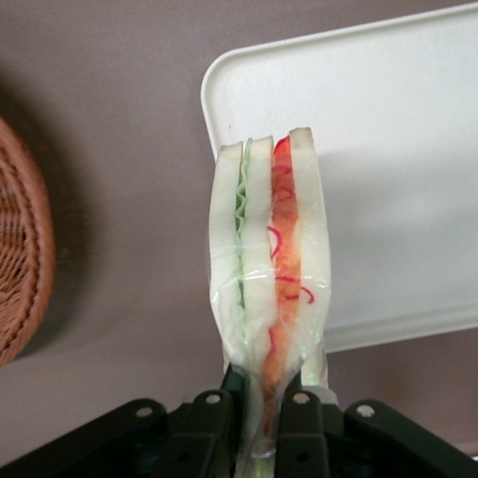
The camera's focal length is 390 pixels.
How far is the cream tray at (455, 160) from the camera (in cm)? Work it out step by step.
Real size ≈ 26.7 cm
Edges: (401, 18), (456, 329)
Apparent size = sqrt((456 - 401)^2 + (329 - 18)^2) = 316 px
Depth = focal length * real size / apparent size = 390 * 26.7 / 316 = 33.0 cm
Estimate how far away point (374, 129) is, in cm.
30.9
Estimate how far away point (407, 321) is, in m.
0.361
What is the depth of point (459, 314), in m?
0.361
